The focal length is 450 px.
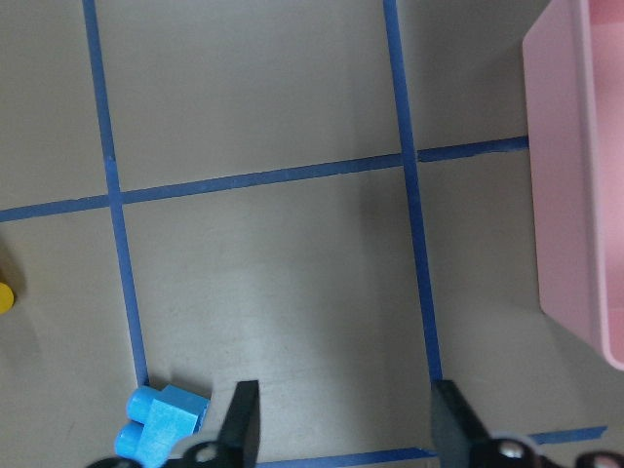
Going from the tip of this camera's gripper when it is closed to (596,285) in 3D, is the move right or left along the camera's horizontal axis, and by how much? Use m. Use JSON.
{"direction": "right", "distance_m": 0.150}

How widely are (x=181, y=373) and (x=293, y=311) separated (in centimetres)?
10.7

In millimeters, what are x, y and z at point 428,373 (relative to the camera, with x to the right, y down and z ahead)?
(91, 111, 363)

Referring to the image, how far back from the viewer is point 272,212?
363 millimetres

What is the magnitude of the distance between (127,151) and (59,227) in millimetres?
85

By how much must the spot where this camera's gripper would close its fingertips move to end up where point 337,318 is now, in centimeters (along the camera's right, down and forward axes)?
(0.6, 0.9, 20.5)

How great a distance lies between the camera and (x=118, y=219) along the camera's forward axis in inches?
14.54

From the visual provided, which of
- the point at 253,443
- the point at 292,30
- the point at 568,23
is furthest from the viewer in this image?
the point at 292,30

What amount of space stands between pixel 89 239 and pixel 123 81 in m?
0.131

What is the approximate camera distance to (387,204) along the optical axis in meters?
0.358

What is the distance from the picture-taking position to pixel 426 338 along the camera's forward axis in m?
0.362

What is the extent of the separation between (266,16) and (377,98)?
10.9 centimetres

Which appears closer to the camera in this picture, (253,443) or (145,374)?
(253,443)

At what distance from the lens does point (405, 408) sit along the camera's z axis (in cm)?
36.6

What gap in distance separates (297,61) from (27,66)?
220 mm

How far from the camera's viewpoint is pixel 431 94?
351 millimetres

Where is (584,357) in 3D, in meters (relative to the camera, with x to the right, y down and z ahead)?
(0.213, 0.096, 0.357)

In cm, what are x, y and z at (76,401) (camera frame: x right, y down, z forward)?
(-20.0, 13.9, 37.9)

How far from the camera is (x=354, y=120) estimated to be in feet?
1.166

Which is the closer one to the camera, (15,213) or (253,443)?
(253,443)

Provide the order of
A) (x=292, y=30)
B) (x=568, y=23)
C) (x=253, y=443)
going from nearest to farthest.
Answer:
1. (x=253, y=443)
2. (x=568, y=23)
3. (x=292, y=30)

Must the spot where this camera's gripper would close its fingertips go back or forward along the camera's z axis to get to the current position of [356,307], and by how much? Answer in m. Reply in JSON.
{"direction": "forward", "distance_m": 0.203}

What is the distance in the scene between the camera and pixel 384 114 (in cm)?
35.4

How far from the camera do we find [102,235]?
0.371 metres

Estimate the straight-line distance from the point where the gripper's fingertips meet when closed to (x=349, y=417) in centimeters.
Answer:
22.8

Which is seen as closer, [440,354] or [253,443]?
[253,443]

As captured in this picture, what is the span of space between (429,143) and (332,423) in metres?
0.238
